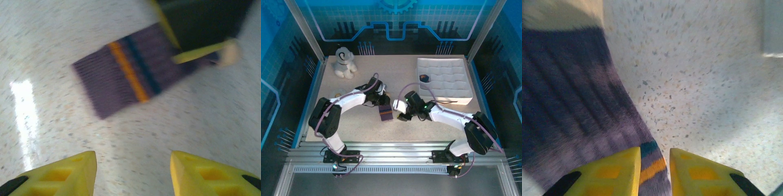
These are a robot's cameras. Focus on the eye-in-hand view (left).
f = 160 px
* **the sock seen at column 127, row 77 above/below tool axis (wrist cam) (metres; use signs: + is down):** -0.015
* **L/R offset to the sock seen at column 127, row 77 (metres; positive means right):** -0.006
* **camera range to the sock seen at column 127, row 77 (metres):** 0.178
